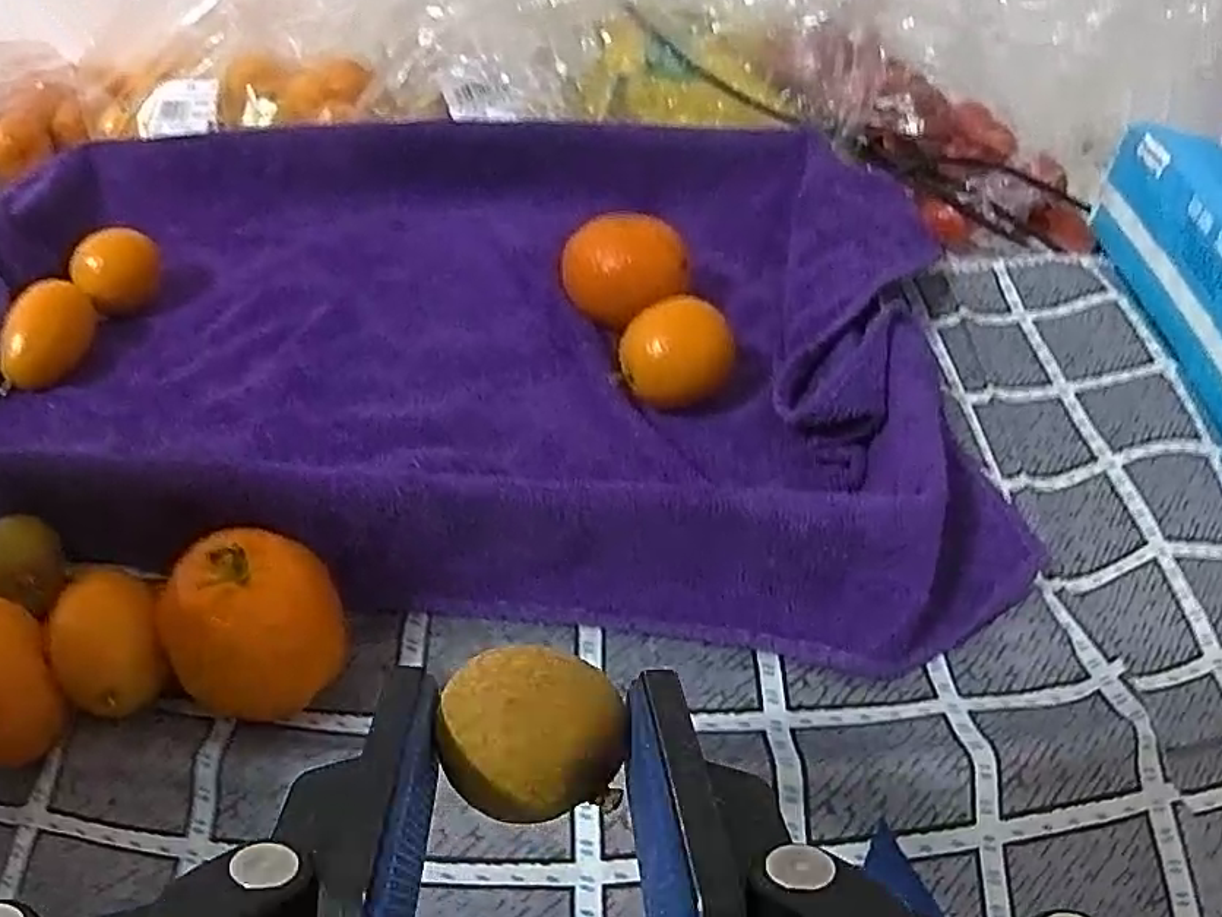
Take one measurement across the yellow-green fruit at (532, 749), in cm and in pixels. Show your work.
True size ≈ 2.4 cm
Endpoints: (532, 644), (532, 824)
Apparent size = 824 − 644 = 180 px
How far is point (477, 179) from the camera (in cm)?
35.2
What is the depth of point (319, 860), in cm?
7.8
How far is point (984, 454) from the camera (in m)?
0.254
